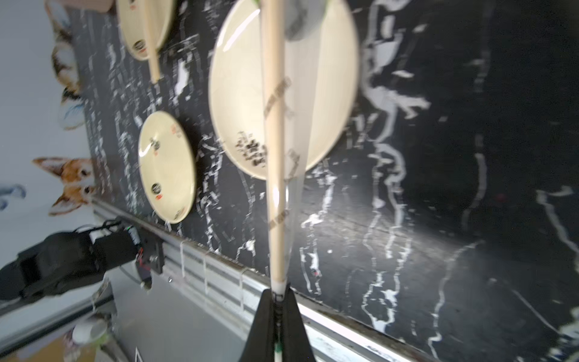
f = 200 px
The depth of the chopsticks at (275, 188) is 6.4 cm.
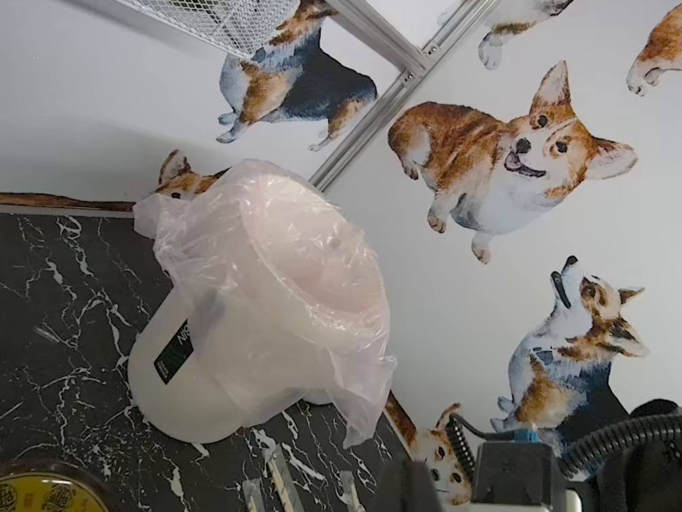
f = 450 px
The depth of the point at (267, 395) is 40.6 cm.
